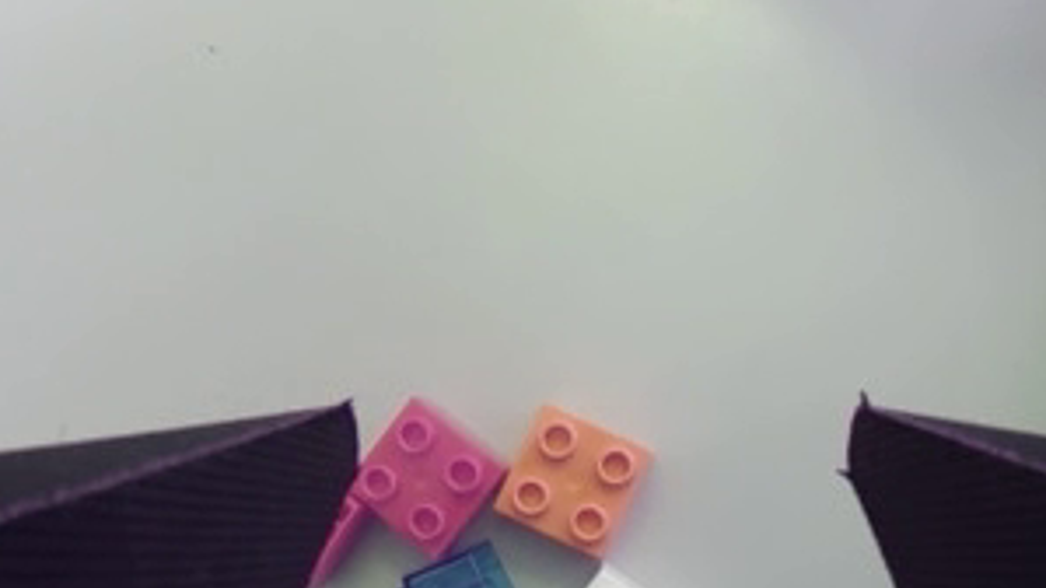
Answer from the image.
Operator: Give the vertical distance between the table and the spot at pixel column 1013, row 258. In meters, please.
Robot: 0.000 m.
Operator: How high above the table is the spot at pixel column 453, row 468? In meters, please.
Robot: 0.020 m.
